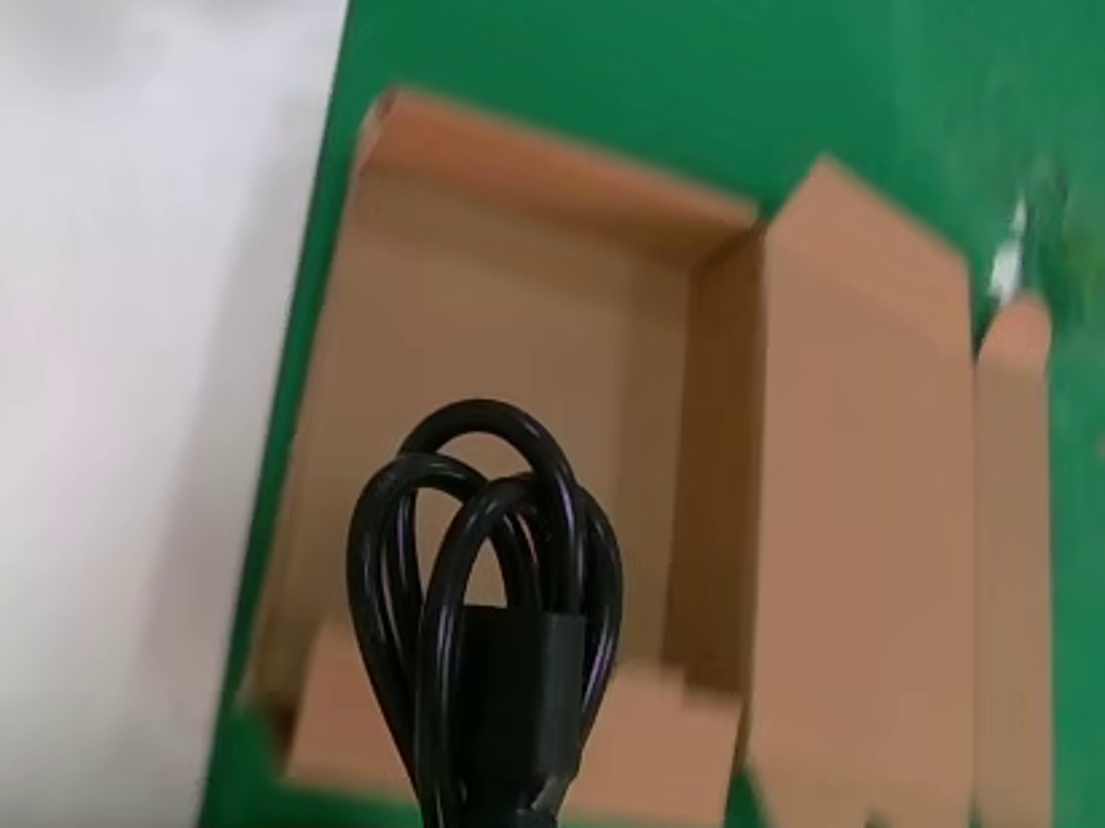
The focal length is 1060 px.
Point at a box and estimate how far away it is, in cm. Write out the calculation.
Location: (754, 384)
Edge pixels: (598, 821), (704, 189)
Size in the image = sqrt((704 - 598)^2 + (821 - 189)^2) = 641 px
True size: about 27.0 cm
Depth = focal length * true size / size in the image = 1060 * 27.0 / 641 = 44.6 cm
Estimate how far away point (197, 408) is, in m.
0.405
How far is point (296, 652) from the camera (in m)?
0.374
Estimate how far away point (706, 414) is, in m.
0.474
